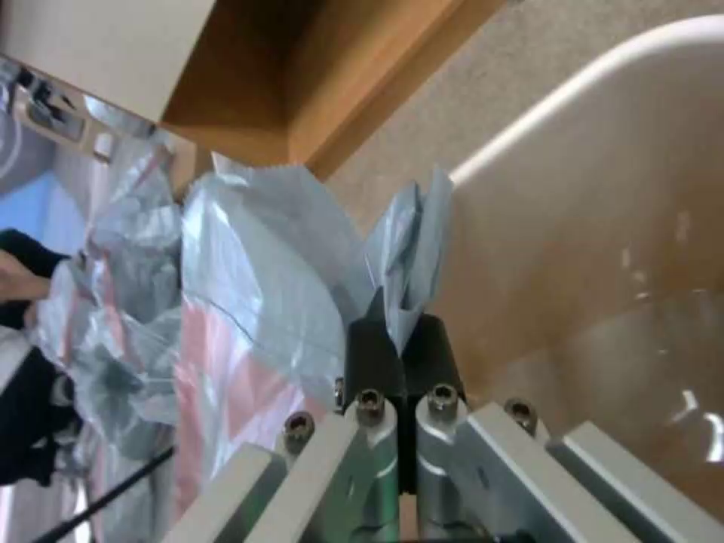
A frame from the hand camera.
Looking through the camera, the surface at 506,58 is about 0.448 m away.
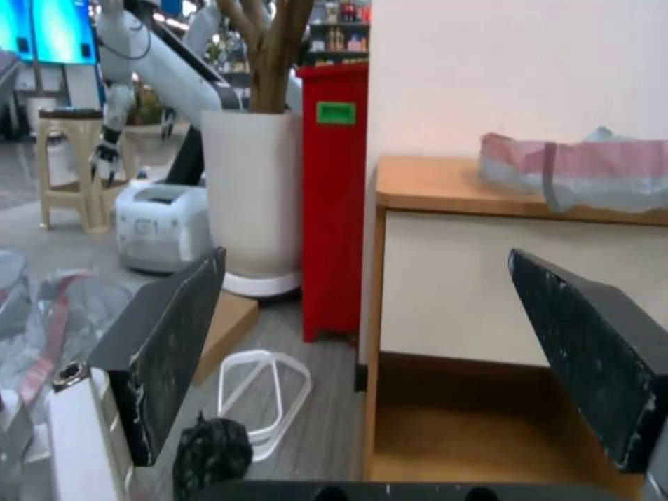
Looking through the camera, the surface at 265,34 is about 1.068 m away.
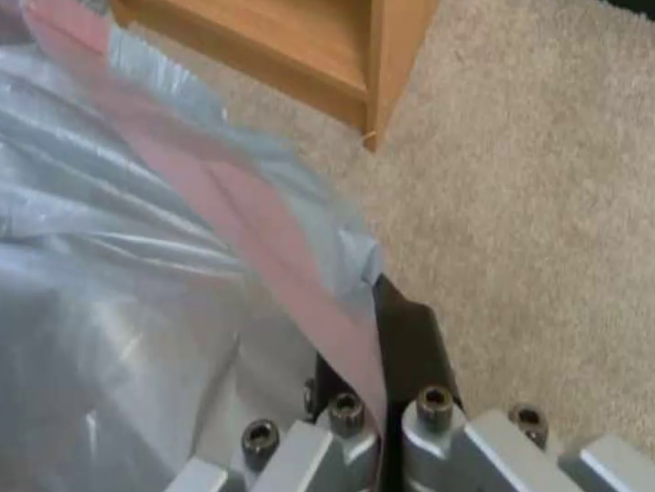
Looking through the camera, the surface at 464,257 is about 0.490 m away.
